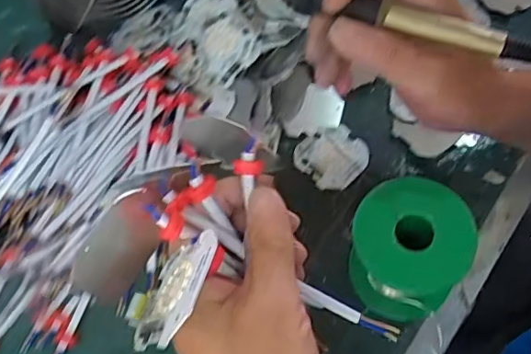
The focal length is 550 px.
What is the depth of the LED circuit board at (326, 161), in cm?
40.7
